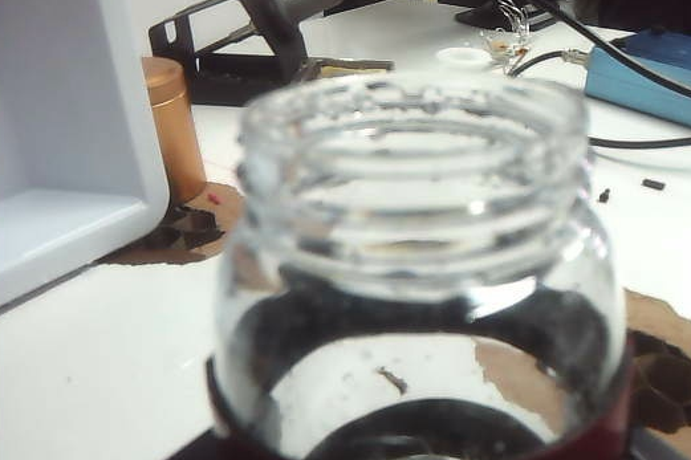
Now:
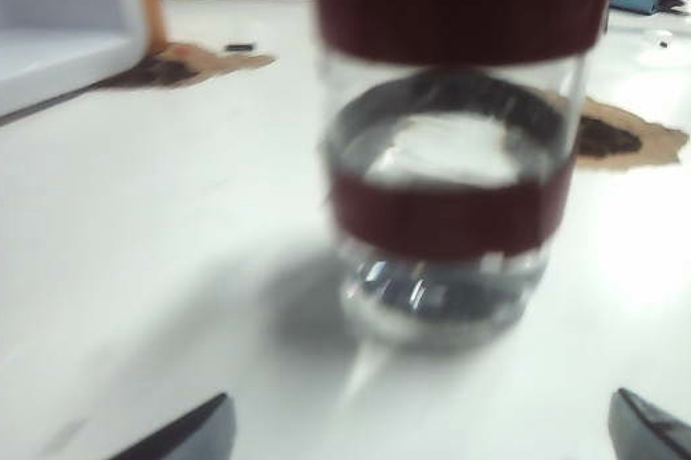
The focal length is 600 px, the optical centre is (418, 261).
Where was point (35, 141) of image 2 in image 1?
[15, 350]
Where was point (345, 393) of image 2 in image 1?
out of view
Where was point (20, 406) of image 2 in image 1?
out of view
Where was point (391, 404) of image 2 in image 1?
out of view
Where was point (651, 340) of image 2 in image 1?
out of view
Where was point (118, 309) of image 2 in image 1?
out of view
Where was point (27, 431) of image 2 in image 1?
out of view
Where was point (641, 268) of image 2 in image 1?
out of view
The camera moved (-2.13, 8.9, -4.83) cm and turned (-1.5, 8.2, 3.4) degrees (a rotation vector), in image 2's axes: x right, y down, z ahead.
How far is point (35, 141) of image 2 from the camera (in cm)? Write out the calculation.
In image 1: (15, 350)
Lens distortion: small
Corrected for the turn = (15, 350) rotated by (1.5, -8.2, -3.4) degrees = (-115, 373)
Shift in y = 373 - 141 = 232 px
Pixels from centre = 373 - 261 = 112 px
Depth = (focal length * move down - pixels from centre * move ahead) / shift = (600 * 8.9 - 112 * (-4.83)) / 232 = (5340 - (-540.96)) / 232 = 5880.96 / 232 = 25.3 cm
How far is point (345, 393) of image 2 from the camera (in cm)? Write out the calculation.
In image 1: out of view, so can't triangulate
Depth ≈ 15.8 cm
